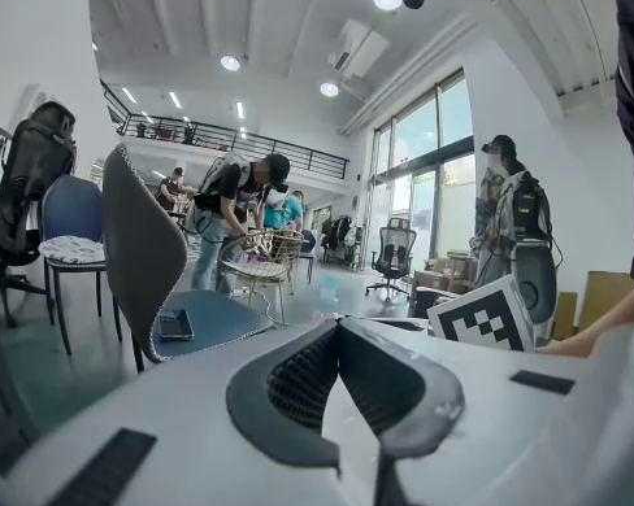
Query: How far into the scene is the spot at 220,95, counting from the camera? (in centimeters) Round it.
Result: 464cm
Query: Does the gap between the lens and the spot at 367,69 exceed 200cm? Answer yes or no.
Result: yes
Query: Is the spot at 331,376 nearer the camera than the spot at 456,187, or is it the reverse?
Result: the spot at 331,376
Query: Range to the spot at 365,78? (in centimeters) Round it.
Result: 385cm
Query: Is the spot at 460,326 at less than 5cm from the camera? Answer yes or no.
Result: no
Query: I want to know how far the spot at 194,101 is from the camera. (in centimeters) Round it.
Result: 464cm
